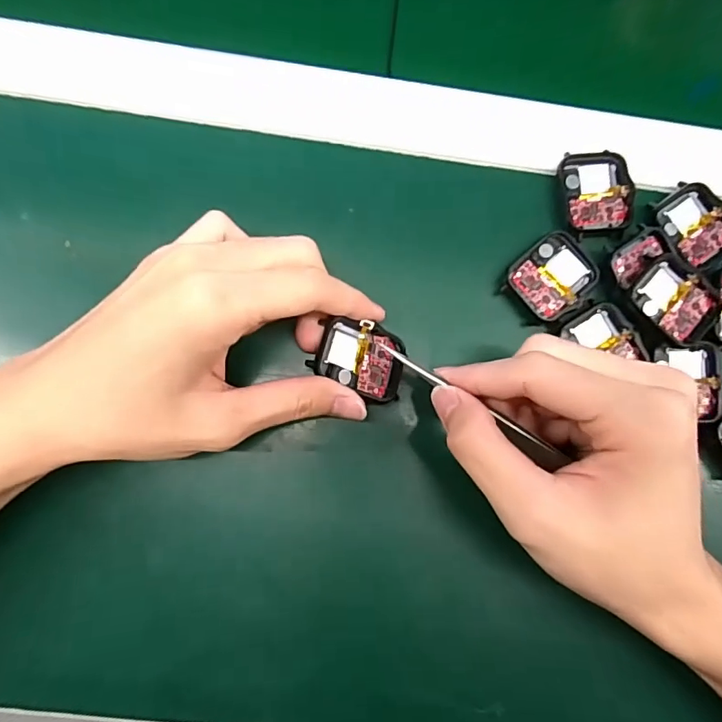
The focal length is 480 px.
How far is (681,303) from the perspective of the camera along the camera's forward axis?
0.807 feet

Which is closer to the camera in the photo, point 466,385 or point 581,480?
point 581,480

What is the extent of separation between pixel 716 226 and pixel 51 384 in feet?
1.081

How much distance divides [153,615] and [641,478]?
0.229 m

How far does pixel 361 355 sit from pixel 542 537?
0.373 ft

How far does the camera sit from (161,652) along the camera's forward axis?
0.768 feet

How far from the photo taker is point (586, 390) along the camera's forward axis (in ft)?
0.582

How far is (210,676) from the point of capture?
236 mm

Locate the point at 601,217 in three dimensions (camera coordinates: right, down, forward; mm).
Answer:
(128, -76, 259)

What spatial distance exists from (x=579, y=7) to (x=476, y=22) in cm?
28.3

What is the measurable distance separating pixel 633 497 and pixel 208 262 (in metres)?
0.183

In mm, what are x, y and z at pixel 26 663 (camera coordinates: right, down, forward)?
(-157, 143, 224)

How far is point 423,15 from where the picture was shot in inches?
57.20

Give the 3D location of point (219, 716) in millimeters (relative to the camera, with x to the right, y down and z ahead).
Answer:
(-69, 174, 232)

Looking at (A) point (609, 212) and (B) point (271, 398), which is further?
(A) point (609, 212)

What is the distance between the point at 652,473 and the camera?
171 mm

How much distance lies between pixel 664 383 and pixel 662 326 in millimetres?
74

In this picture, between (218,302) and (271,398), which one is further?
(271,398)

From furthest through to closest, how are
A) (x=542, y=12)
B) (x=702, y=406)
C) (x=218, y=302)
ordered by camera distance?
(x=542, y=12)
(x=702, y=406)
(x=218, y=302)

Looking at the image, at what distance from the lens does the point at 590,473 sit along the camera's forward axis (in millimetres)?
183

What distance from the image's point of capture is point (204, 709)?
0.232 m

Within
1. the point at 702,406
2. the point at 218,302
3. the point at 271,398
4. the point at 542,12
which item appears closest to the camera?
the point at 218,302

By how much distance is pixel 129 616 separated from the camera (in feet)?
0.767
